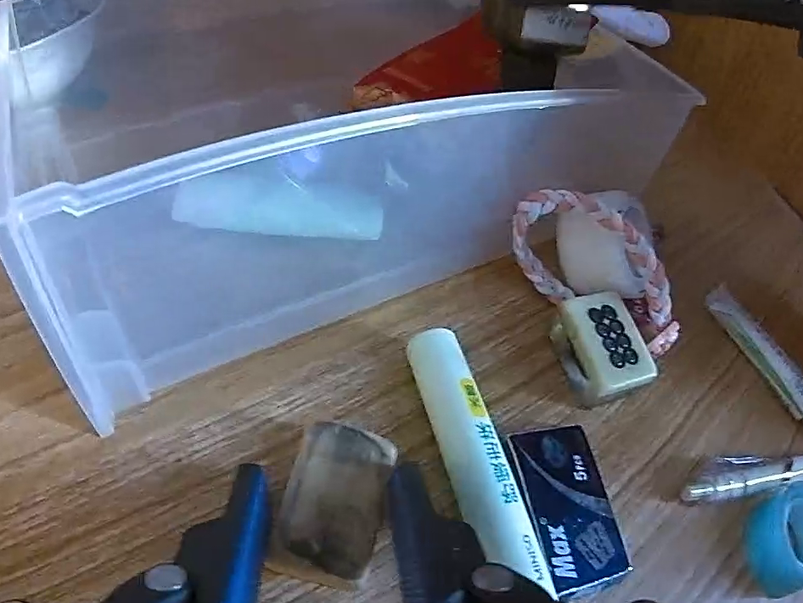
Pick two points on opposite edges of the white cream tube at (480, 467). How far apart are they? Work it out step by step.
Physical size ≈ 1.5 cm
Endpoints: (450, 480), (505, 458)
Apparent size = √((505 − 450)² + (480 − 458)²) = 59 px
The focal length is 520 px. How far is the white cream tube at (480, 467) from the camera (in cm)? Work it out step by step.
Distance = focal length × physical size ÷ apparent size = 520 × 1.5 ÷ 59 = 13.2 cm
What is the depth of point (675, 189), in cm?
24.7
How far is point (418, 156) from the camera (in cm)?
11.6
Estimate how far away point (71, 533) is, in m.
0.115
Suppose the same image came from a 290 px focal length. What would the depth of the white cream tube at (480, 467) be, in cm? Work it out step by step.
Distance = focal length × physical size ÷ apparent size = 290 × 1.5 ÷ 59 = 7.4 cm
